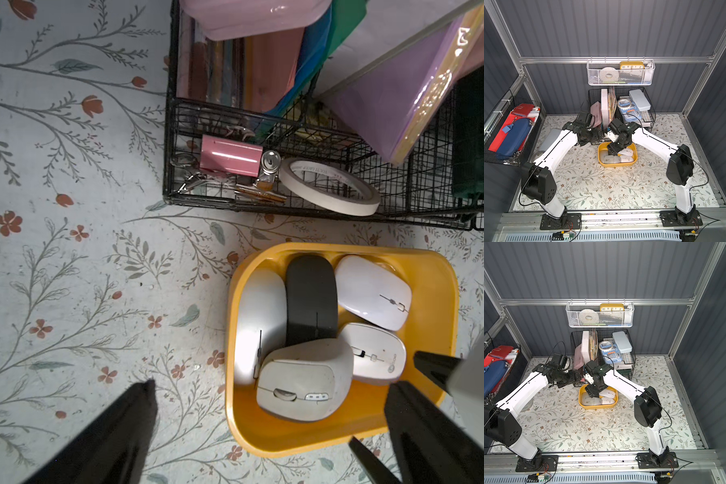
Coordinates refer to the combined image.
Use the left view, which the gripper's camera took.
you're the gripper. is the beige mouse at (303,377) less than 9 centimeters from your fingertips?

No.

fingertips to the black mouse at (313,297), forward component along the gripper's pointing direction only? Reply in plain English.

The approach-axis offset between the TCP and the black mouse at (313,297) is 15.1 centimeters.

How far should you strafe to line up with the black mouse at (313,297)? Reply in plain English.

The lateral shift required before the jaws line up with the black mouse at (313,297) is 4.6 centimeters right.

